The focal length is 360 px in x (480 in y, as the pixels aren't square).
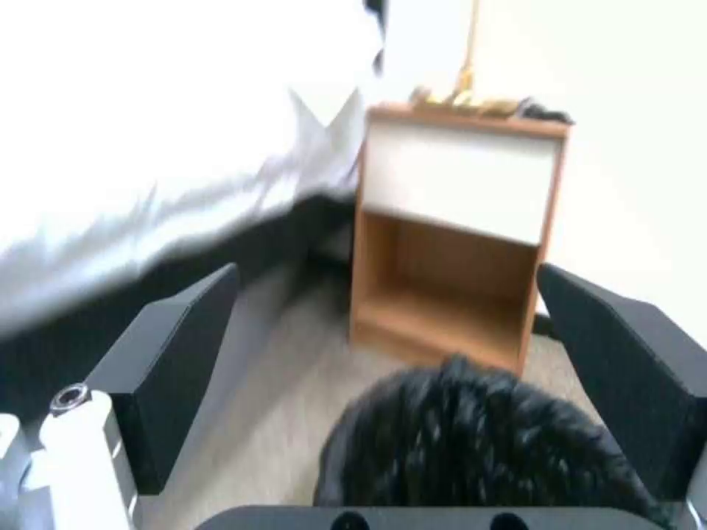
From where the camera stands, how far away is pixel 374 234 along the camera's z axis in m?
0.90

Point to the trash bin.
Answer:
(471, 449)

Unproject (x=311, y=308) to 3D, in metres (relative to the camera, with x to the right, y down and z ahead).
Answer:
(-0.123, 0.087, 1.030)

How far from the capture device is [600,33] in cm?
82.3

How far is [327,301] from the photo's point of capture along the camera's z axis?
1.07 metres

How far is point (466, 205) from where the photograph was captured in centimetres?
70.8

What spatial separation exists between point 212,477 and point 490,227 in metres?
0.60

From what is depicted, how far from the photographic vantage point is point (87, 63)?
0.31m

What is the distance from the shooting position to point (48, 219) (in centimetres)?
28.1

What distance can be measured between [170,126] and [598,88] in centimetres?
92.5

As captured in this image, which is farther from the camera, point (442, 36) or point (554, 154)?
point (442, 36)

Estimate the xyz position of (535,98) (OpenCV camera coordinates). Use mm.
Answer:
(455, -321, 905)

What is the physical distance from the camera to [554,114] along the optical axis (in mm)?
816

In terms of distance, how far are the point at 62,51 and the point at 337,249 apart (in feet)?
3.15

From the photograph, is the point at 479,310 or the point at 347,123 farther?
the point at 479,310

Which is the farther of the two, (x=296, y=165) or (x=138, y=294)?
(x=296, y=165)

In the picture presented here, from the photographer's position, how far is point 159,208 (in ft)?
1.24

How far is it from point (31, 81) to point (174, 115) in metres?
0.12
